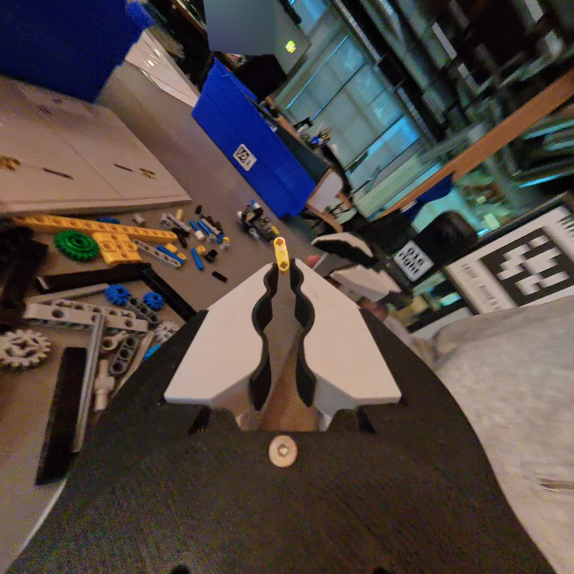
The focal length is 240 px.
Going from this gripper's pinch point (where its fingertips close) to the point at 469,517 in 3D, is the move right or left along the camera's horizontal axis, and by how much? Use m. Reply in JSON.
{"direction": "right", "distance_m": 0.032}

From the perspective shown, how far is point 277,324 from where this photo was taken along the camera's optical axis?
278 millimetres

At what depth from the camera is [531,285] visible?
596mm

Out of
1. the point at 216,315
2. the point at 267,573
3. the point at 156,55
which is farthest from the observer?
the point at 156,55

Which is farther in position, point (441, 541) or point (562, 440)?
point (562, 440)

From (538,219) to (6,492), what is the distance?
2.998ft

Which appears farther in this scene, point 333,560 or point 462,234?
point 462,234

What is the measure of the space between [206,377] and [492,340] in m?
0.319

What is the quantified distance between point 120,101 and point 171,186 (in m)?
0.147

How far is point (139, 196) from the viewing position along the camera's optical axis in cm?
21.9

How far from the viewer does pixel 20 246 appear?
125mm

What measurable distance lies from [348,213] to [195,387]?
443.6 cm

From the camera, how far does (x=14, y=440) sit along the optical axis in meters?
0.094

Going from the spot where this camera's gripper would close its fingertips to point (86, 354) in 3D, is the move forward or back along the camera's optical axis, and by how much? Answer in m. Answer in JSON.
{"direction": "back", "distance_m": 0.032}

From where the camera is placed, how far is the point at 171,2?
166.3 centimetres

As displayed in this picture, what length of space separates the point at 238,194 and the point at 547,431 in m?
0.453

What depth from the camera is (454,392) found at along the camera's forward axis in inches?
9.11

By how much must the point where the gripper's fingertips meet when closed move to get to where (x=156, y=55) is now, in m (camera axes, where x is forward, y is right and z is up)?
(0.371, -0.284, 0.489)

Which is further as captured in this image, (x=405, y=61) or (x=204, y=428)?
(x=405, y=61)

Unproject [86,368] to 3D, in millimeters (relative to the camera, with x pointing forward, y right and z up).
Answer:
(116, -97, -39)

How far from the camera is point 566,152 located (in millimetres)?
2466

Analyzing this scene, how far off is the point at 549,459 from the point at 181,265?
1.003ft

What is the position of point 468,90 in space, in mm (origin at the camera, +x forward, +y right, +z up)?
(3417, 2581, 2785)

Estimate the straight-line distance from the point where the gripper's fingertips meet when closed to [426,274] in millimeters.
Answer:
198

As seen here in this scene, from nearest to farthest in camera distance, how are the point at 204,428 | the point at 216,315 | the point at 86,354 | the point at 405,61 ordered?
the point at 204,428, the point at 216,315, the point at 86,354, the point at 405,61

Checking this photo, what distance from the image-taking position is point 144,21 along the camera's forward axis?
214 millimetres

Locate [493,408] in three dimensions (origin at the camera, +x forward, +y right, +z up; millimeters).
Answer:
(203, 174, -102)
